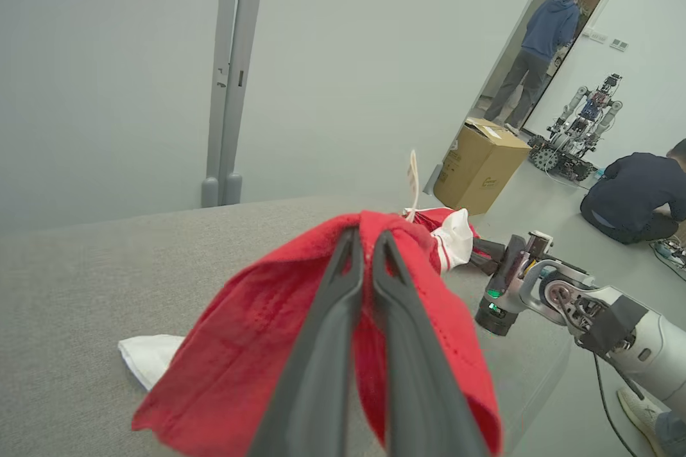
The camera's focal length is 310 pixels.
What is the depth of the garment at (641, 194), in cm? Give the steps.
Physical size ≈ 43.0 cm
Endpoints: (632, 154), (648, 224)
Size in pixels = √((648 - 632)² + (224 - 154)²) = 72 px
Distance = focal length × physical size / size in pixels = 310 × 43.0 / 72 = 185.1 cm
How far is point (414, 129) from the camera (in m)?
1.106
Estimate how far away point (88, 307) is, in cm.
30.0
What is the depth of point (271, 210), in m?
0.513
